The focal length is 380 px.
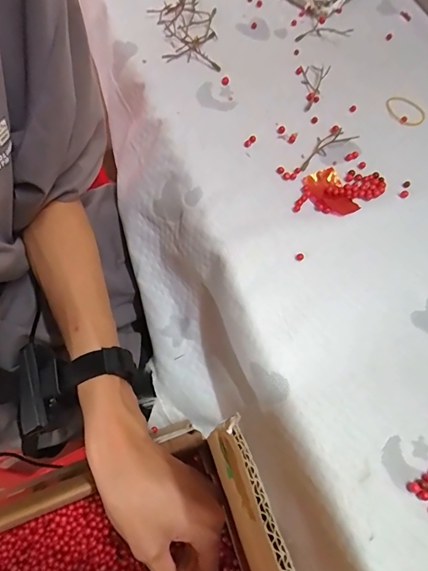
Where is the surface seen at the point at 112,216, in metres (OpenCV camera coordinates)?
(-0.133, -0.090, 0.498)

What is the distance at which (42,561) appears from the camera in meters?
0.391

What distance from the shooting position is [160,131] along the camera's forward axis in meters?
0.438

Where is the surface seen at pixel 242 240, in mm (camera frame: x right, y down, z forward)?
(28, -43, 376)

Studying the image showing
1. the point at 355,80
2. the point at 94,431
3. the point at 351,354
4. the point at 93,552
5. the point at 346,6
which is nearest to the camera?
the point at 94,431

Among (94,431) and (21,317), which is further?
(21,317)

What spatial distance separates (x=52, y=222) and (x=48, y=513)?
0.313m

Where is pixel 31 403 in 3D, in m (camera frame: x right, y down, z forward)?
(-0.144, 0.093, 0.293)

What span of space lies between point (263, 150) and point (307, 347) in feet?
0.748

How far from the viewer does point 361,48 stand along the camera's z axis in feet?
1.702

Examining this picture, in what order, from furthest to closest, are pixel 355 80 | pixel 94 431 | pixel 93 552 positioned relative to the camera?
pixel 355 80 > pixel 93 552 > pixel 94 431

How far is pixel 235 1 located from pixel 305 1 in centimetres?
10.0

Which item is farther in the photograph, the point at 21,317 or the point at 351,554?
the point at 21,317

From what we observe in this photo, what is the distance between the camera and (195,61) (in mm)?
485

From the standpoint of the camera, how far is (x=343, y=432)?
0.319m

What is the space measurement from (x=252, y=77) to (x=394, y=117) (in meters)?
0.187

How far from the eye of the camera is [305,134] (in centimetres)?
45.4

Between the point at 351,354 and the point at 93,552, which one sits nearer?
the point at 351,354

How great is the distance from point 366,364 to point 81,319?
259mm

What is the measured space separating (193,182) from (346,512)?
0.334 metres

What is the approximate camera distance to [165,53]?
0.493m

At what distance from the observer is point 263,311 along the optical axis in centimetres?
35.3

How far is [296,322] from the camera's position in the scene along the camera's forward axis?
1.162 ft
